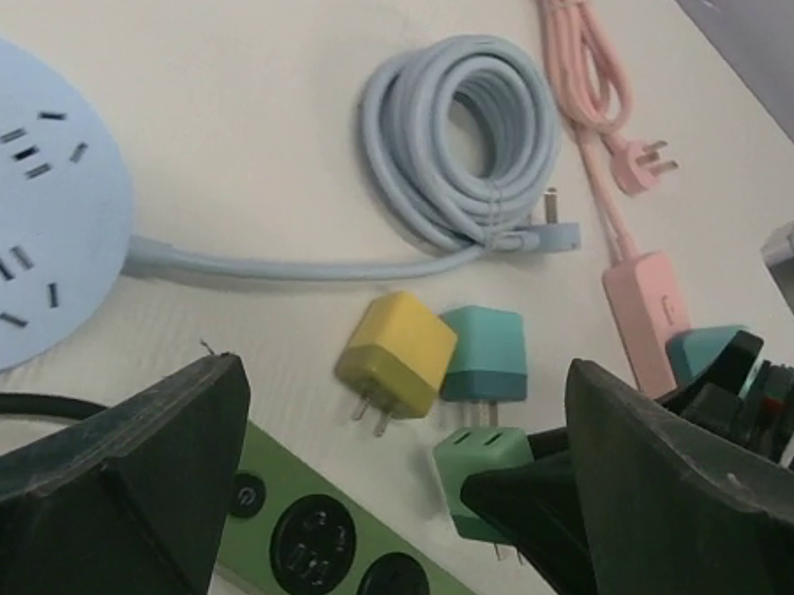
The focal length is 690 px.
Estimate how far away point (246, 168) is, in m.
0.295
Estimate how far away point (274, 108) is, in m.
0.310
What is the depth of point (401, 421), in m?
0.327
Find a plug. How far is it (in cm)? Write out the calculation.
Location: (392, 364)
Endpoints: (371, 407), (427, 307)
Size in pixels = sqrt((427 - 371)**2 + (407 - 307)**2) = 115 px
Real size ~ 5.2 cm
Depth = focal length * real size / size in pixels = 690 * 5.2 / 115 = 31.2 cm
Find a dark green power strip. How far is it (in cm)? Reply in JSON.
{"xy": [302, 549], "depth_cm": 24.9}
